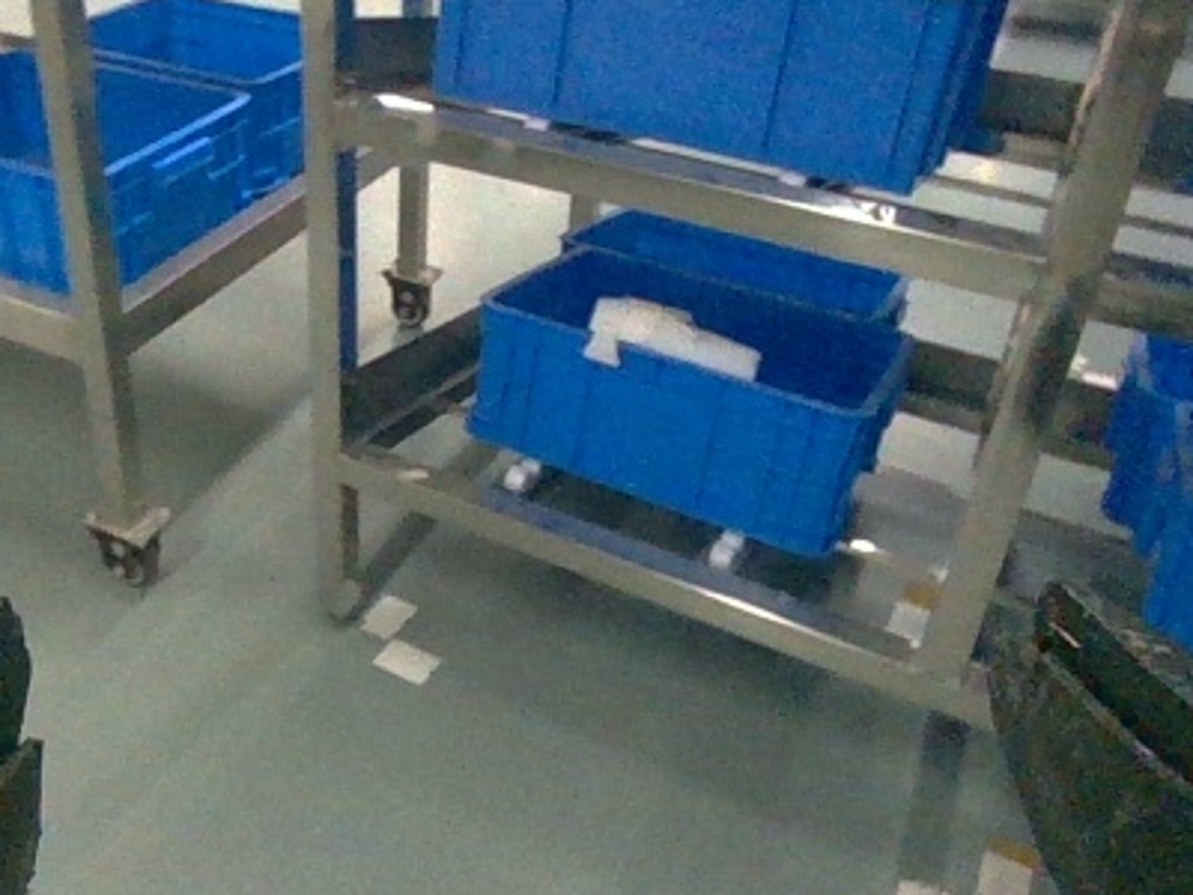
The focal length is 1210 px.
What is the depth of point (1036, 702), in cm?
9.8
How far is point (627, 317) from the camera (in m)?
1.257
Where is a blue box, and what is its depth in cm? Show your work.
Pixel: (759, 457)
Opposite edges: (485, 345), (874, 449)
Size in pixels = sqrt((874 - 485)^2 + (449 - 345)^2) = 403 px
Real size ≈ 41.3 cm
Depth = focal length * real size / size in pixels = 1210 * 41.3 / 403 = 124.0 cm
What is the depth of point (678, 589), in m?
1.188
